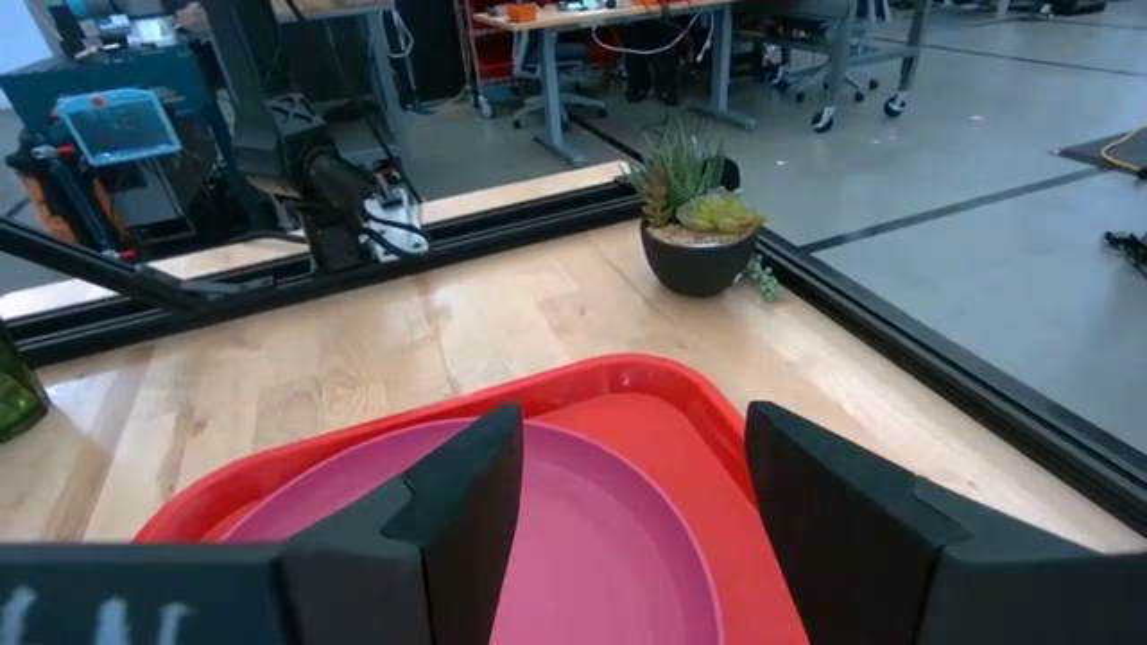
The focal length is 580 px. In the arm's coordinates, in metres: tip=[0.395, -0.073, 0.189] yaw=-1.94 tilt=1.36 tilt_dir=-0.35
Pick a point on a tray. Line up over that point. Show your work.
Tray: at (631, 400)
Spot straight below the gripper: below the picture
Offset right in the picture ≈ 0.008 m
Offset up in the picture ≈ 0.231 m
Picture right, in the arm's axes = (cos(yaw), sin(yaw)) = (cos(-1.94), sin(-1.94)) = (-0.361, -0.933)
Picture up, in the arm's axes = (-sin(yaw), cos(yaw)) = (0.933, -0.361)
Move = offset right · picture right + offset up · picture up = 0.008 · (-0.361, -0.933) + 0.231 · (0.933, -0.361) = (0.213, -0.091) m
Goal = tip + move = (0.395, -0.073) + (0.213, -0.091) = (0.608, -0.164) m
Distance to move = √(0.213² + (-0.091)²) = 0.232 m
Already lined up (within 0.02 m)? 0.232 ≥ 0.02, so no
